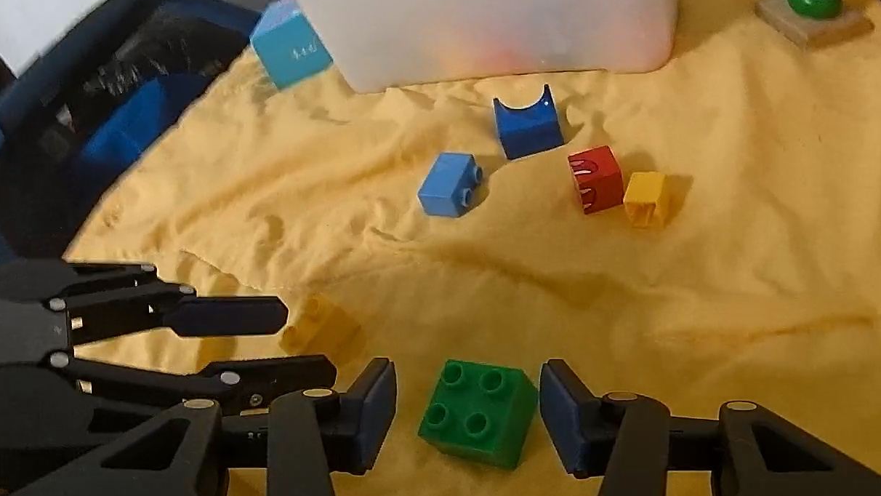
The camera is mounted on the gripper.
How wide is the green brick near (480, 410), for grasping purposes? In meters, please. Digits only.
0.035

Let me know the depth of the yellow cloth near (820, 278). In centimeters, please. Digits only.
17.2

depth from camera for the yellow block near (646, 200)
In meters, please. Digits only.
0.215

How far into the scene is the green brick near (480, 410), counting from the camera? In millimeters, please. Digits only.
175

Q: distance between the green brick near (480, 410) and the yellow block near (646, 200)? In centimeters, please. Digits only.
10.9

